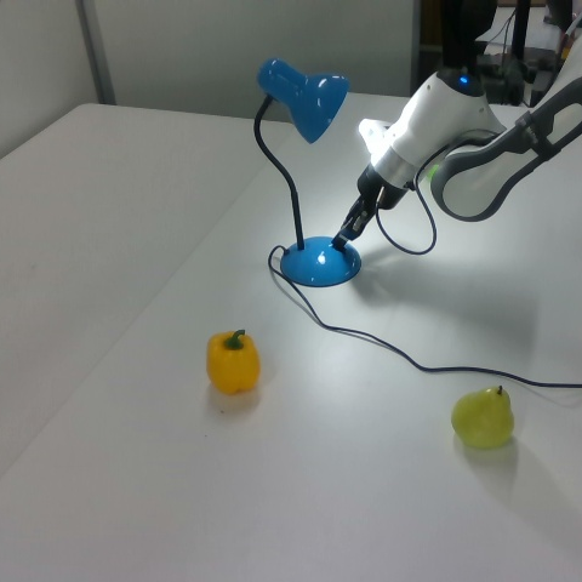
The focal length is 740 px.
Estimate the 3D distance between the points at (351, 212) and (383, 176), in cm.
10.8
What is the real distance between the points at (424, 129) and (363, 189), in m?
0.152
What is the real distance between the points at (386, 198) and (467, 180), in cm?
18.5
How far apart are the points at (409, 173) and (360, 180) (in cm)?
9.1
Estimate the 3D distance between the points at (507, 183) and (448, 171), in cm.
7.9
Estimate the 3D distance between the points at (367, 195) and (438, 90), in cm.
20.3
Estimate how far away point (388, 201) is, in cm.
114.1
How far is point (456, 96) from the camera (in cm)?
100.1
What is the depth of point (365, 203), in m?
1.149
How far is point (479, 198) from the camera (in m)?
0.981
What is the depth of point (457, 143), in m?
1.033
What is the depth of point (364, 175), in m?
1.144
